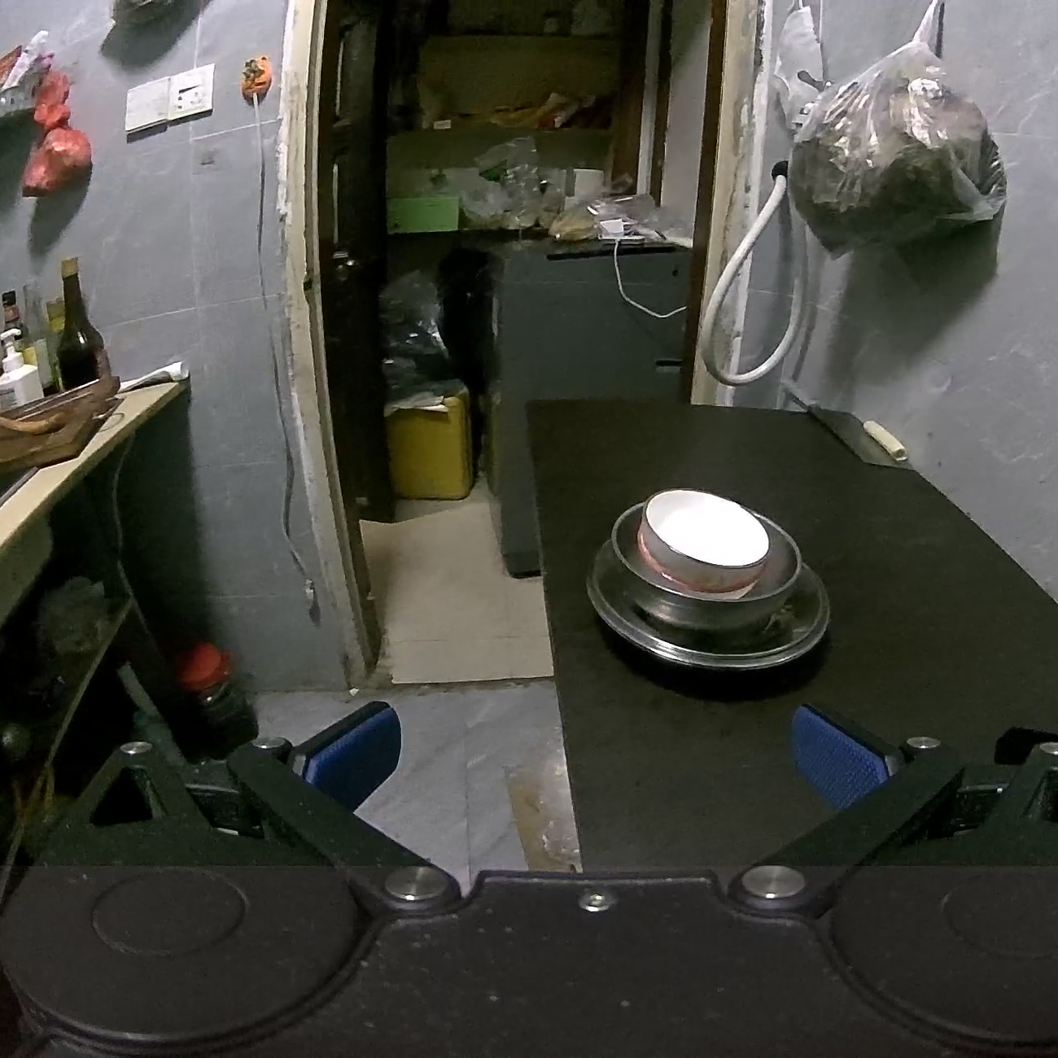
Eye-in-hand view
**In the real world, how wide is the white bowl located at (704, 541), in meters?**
~0.082 meters

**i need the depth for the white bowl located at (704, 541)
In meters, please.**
~0.373 meters

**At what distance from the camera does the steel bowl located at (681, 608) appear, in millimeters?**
~362 millimeters

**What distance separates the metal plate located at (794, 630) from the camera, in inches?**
~14.8 inches

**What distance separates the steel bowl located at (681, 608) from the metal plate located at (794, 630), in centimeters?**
~8.0 centimeters

